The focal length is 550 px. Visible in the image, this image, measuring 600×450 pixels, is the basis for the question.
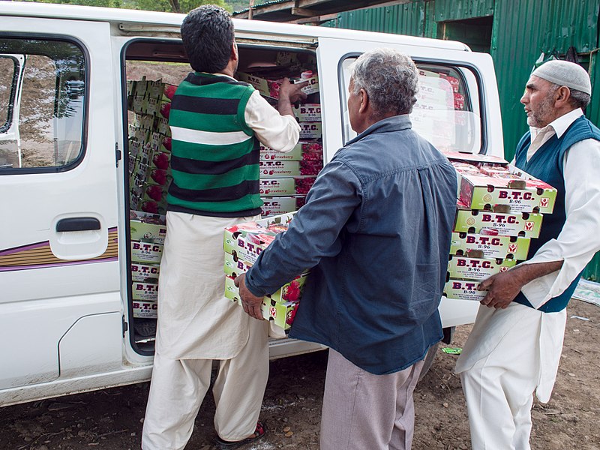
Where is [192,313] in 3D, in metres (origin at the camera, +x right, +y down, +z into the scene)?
(-0.52, 0.42, 2.65)

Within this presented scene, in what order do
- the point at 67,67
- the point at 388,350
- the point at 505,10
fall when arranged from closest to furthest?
1. the point at 388,350
2. the point at 67,67
3. the point at 505,10

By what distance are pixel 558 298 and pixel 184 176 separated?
1.82 meters

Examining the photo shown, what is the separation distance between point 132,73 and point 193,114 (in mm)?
7554

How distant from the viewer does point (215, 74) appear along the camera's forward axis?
2516 mm

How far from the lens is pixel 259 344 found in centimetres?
286

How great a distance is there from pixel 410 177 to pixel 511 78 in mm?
5394

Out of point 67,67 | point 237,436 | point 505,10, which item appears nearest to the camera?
point 67,67

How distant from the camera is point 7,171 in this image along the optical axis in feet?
7.80

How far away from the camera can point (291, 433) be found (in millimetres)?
3197

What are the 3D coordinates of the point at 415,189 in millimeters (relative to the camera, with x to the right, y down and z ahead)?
(423, -131, 2023)

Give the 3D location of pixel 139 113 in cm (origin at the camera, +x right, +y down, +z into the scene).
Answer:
(-120, -83, 409)

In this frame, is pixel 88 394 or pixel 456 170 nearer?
pixel 456 170

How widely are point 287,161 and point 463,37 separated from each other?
5449mm

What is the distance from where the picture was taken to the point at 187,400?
273 centimetres

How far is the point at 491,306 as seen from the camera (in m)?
2.53

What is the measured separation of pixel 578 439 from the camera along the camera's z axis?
3262mm

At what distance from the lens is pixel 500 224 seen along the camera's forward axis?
2359 millimetres

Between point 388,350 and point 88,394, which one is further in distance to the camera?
point 88,394

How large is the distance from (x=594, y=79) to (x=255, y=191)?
15.4 feet

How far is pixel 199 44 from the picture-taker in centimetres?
242

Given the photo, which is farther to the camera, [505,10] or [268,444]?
[505,10]

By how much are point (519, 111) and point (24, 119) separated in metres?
5.70
